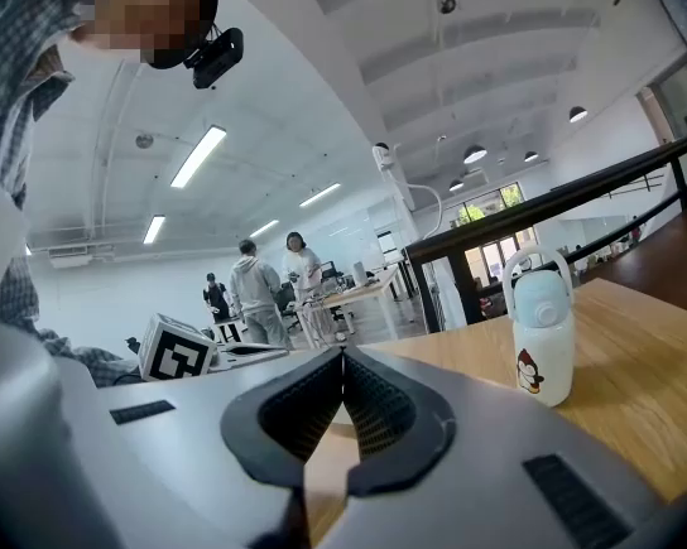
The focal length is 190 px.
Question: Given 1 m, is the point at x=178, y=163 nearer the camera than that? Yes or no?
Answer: no

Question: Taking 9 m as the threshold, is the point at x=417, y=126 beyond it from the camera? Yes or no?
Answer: no

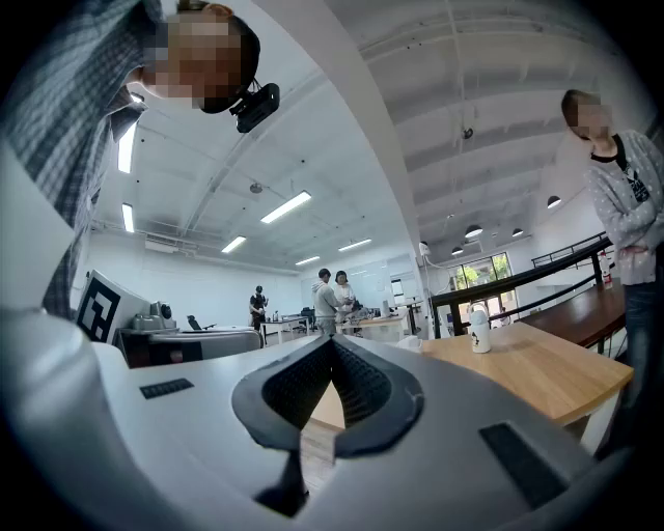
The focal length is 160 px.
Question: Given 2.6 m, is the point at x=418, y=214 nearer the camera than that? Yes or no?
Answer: no

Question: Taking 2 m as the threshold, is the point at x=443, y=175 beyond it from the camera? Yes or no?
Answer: yes

